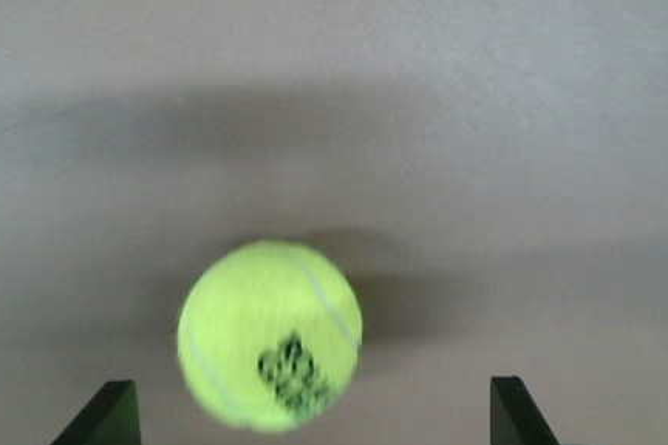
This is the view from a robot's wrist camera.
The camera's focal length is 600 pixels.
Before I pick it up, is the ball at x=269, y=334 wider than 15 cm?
No.
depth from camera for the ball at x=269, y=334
Roughly 21.0 cm.
